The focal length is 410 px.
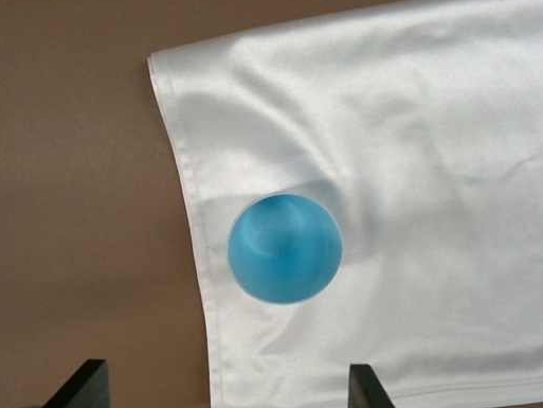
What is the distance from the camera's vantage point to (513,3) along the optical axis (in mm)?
323

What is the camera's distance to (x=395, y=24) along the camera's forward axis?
0.322 m

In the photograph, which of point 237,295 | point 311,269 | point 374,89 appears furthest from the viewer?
point 237,295

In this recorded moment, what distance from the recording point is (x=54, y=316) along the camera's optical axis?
359 mm

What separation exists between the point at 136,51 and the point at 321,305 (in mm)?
261

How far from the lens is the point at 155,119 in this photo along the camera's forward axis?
33.7 cm

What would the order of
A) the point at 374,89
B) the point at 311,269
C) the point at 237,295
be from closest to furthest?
the point at 311,269
the point at 374,89
the point at 237,295

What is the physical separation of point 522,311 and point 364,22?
27.7cm

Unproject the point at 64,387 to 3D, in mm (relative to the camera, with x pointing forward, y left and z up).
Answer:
(121, 65, -57)

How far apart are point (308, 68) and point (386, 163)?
9.9cm

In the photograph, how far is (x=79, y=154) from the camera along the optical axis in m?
0.339

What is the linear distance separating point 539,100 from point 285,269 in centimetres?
24.2

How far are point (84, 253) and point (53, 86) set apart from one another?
14.2cm

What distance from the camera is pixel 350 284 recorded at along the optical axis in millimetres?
355

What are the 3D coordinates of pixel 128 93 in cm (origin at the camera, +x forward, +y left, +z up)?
(33.3, 11.6, 8.9)

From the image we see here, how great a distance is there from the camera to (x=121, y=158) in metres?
0.341

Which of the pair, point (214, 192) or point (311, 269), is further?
point (214, 192)

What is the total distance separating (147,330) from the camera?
36.2 cm

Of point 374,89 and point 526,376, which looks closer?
point 374,89

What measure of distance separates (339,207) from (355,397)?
0.719ft

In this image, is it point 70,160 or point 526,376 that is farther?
point 526,376

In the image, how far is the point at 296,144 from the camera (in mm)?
335

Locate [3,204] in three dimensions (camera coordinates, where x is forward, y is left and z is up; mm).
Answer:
(344, 232, 0)
